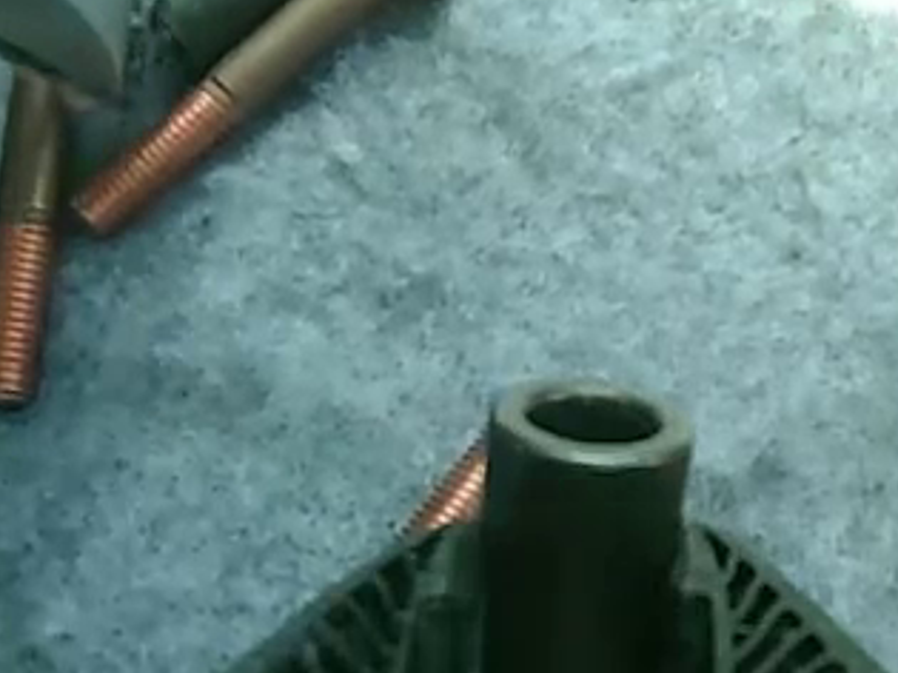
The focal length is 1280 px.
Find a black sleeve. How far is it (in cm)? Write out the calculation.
Pixel: (582, 560)
Opposite edges: (472, 581), (676, 601)
Size in pixels = √((676 − 472)² + (601 − 581)²) = 205 px
True size ≈ 1.9 cm
Depth = focal length × true size / size in pixels = 1280 × 1.9 / 205 = 11.9 cm
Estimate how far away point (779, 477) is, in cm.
19.3
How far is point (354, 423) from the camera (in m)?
0.193
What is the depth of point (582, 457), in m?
0.112
